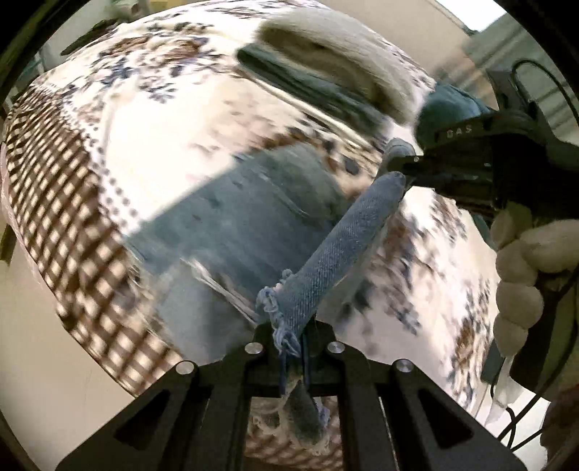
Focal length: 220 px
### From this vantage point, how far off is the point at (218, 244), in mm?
approx. 222 mm

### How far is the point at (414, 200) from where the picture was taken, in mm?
approx. 404 mm

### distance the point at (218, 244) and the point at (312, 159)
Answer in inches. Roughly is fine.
approx. 7 in

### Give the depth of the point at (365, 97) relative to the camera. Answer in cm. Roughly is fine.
approx. 27 cm

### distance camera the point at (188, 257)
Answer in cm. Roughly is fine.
approx. 21 cm

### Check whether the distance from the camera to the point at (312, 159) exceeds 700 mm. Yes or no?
no

